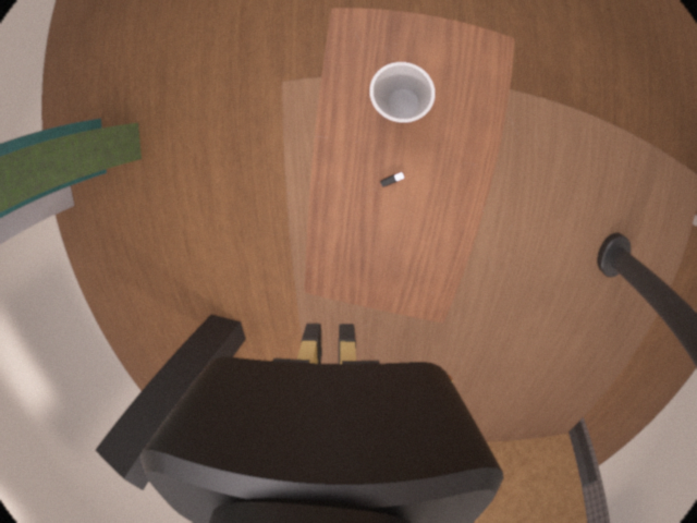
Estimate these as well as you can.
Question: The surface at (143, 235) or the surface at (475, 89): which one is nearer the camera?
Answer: surface at (475, 89)

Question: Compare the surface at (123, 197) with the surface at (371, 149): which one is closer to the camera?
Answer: surface at (371, 149)

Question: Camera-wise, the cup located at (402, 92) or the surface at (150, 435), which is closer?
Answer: cup located at (402, 92)

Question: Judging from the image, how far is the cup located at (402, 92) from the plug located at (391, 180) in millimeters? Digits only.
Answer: 137

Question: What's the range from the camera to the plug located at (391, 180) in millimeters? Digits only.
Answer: 378

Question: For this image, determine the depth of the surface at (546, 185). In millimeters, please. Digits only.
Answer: 329

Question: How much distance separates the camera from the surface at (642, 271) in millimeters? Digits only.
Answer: 232

